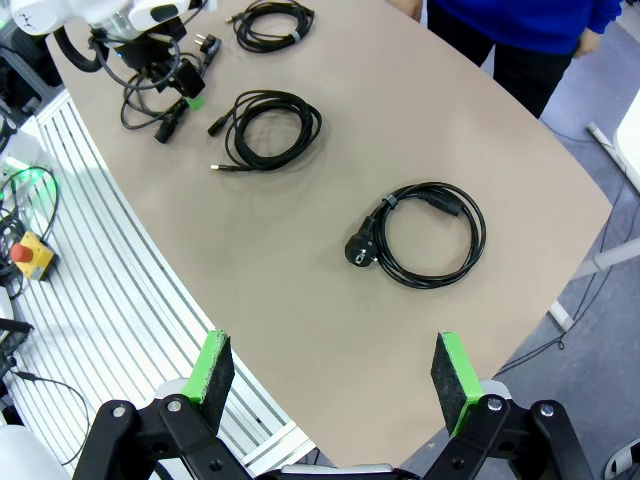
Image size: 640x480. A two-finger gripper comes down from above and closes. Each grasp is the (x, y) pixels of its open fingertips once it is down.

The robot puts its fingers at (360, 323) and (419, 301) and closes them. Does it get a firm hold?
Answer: No

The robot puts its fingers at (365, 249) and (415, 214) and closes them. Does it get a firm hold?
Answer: No

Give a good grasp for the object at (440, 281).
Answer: [[377, 197], [398, 214]]

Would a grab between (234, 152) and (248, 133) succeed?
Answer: No

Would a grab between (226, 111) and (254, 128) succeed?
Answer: Yes

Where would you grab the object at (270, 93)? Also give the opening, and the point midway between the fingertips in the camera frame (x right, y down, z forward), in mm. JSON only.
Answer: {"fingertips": [[229, 147], [253, 138]], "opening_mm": 37, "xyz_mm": [-118, -153, 512]}

